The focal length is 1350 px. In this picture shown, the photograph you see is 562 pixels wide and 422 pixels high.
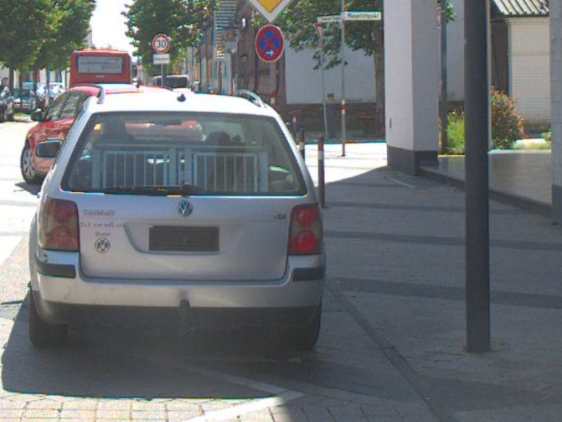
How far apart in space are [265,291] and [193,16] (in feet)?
128

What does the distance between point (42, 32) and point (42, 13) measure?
862 mm

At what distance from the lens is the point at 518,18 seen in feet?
126

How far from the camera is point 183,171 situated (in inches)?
290

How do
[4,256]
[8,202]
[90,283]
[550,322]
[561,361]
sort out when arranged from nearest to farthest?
[90,283] < [561,361] < [550,322] < [4,256] < [8,202]

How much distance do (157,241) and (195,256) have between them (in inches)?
8.4

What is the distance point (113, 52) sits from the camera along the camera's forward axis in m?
54.0

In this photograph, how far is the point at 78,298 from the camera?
706 cm

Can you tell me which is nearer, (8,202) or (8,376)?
(8,376)

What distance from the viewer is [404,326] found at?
28.1 feet

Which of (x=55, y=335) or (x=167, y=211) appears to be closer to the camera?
(x=167, y=211)

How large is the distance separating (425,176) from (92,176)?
548 inches

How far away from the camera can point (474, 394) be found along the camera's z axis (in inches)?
276

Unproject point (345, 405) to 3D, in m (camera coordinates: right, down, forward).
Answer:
(0.32, 0.92, 6.90)

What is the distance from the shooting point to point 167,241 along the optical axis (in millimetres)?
7080

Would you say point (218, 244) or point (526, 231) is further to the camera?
point (526, 231)

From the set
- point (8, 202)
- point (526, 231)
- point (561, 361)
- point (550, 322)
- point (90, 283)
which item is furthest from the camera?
point (8, 202)

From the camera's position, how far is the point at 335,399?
6.97 m

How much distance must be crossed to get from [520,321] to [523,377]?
118 centimetres

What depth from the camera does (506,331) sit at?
8358 millimetres

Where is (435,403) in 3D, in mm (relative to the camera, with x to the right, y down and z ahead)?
(779, 930, 7089)

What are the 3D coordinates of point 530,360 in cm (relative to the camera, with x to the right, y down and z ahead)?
(135, 76, 757)

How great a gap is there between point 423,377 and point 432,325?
4.59 ft
